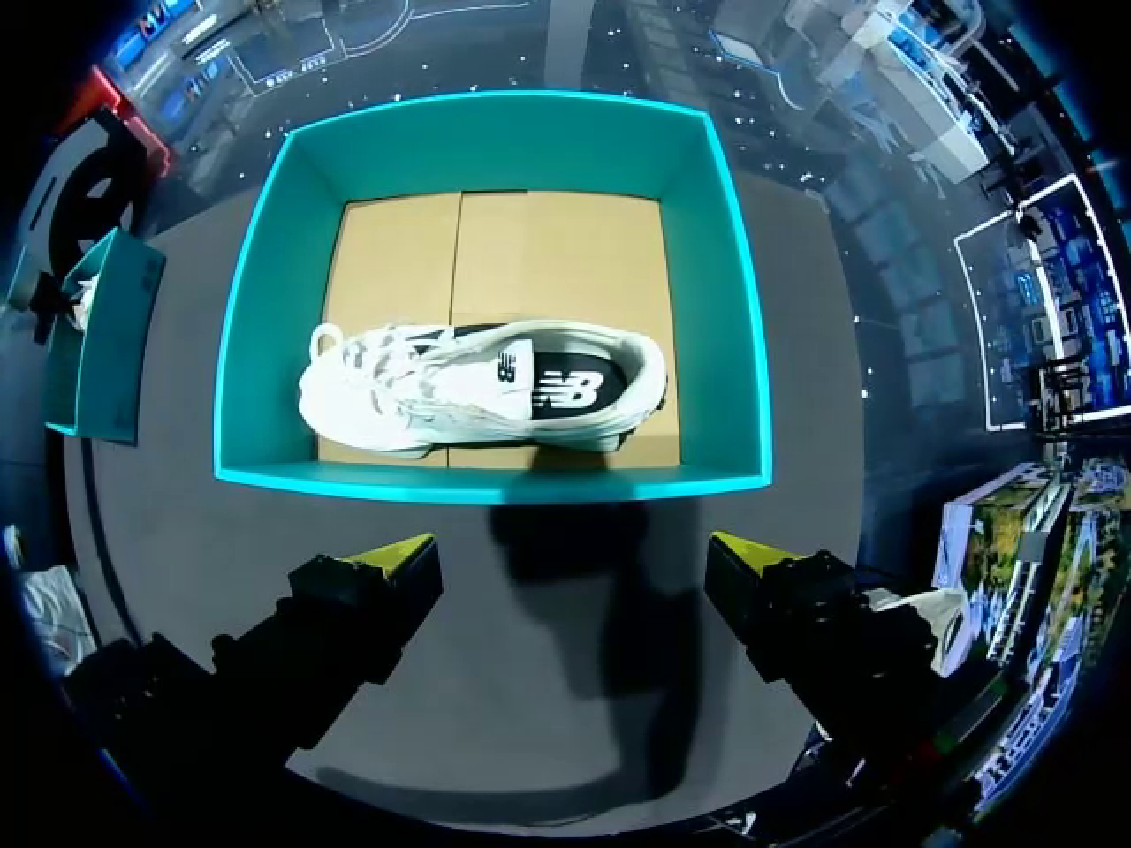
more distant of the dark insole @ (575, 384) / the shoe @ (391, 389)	the dark insole
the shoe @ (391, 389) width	76 mm
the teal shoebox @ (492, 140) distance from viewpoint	264 mm
